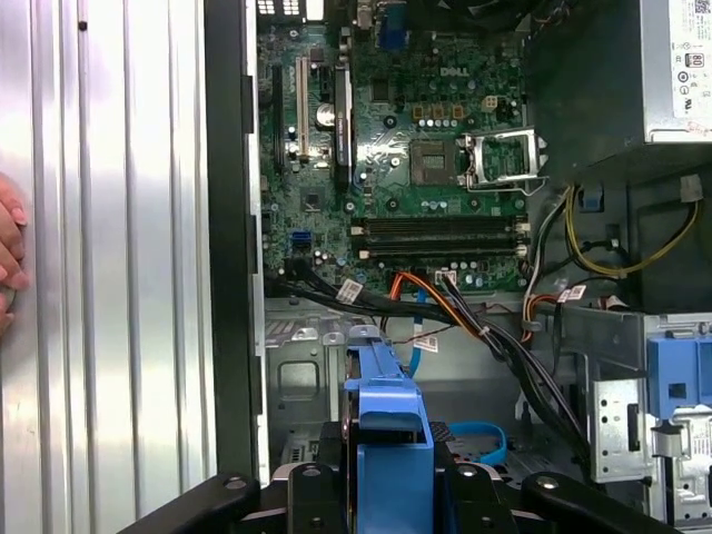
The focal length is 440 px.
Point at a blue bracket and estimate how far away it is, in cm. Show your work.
Location: (394, 472)
Edge pixels: (360, 432), (429, 426)
Size in pixels = √((429 − 360)² + (432 − 426)²) = 69 px
Physical size ≈ 1.9 cm
Distance = focal length × physical size / size in pixels = 440 × 1.9 / 69 = 12.1 cm
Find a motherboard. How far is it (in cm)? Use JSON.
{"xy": [374, 111], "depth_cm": 40.1}
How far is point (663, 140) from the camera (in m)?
0.270
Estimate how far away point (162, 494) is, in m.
0.399
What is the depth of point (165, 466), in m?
0.399
